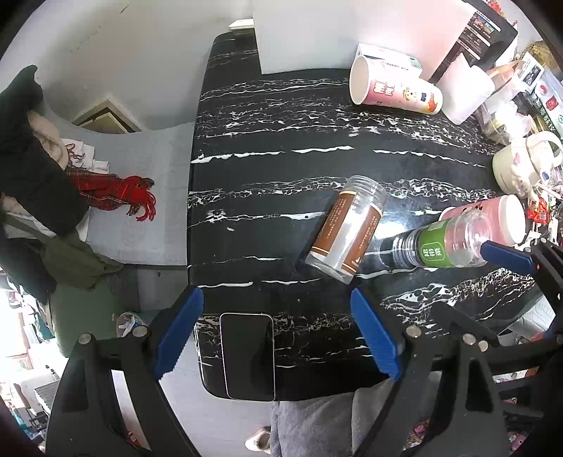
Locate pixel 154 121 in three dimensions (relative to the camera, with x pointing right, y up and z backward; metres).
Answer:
(-0.515, 0.435, -0.720)

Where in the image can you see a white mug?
(521,165)

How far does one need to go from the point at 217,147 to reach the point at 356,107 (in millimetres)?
249

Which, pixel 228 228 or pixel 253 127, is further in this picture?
pixel 253 127

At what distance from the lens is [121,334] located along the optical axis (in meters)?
0.732

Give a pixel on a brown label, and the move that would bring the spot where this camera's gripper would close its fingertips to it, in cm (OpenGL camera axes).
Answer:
(335, 224), offset (6.5, 3.6, -10.5)

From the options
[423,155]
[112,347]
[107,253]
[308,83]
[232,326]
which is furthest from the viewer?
[107,253]

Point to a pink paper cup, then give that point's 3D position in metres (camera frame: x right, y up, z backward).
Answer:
(394, 88), at (0.183, 0.215, -0.253)

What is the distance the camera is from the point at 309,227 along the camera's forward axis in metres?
0.292

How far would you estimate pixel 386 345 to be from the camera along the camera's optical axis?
0.228ft

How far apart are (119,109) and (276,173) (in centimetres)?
77.0

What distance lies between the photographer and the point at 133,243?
1.967 feet

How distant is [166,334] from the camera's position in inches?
2.87

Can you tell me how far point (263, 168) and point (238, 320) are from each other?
218 mm

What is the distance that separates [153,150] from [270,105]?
555 mm

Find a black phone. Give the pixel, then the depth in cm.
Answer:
(250, 355), 26.1 cm

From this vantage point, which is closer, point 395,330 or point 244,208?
point 395,330

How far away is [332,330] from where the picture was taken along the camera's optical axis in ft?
0.873

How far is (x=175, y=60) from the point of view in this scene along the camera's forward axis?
45.6 cm

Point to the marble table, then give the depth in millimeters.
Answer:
(264, 176), 308 millimeters

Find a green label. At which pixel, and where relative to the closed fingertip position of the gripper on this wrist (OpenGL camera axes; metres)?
(440,245), offset (0.180, 0.012, -0.060)

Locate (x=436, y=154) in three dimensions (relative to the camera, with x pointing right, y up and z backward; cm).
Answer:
(28.8, 12.9, -30.0)

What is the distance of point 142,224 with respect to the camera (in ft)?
2.008
